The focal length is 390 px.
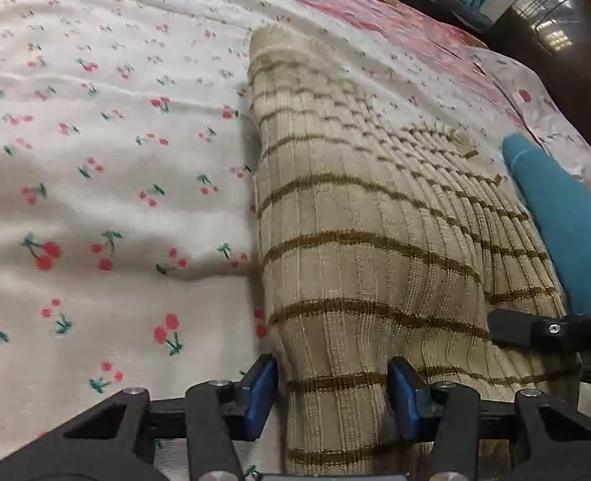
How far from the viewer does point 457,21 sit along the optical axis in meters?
1.379

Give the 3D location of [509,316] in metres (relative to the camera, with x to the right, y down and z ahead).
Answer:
(0.113, 0.039, 0.184)

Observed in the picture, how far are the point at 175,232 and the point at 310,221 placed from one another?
6.6cm

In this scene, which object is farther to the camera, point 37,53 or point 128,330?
point 37,53

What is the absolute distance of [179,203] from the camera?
192 millimetres

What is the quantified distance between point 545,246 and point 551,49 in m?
1.260

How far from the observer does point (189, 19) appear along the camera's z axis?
0.350 metres

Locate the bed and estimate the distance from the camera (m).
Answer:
[66, 182], 0.158 m

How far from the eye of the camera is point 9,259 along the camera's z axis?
0.437ft

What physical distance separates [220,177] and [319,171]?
71mm

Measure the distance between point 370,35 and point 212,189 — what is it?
541 mm

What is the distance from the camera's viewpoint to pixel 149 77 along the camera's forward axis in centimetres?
24.8

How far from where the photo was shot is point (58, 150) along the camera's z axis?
165mm

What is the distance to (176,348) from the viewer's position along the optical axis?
0.156 m

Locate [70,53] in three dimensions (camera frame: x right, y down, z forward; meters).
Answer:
(-0.163, -0.136, 0.225)

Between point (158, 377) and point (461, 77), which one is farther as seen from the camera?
point (461, 77)

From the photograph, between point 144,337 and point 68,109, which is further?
point 68,109

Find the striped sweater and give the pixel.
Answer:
[372,246]

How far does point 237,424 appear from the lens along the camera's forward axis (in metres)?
0.096
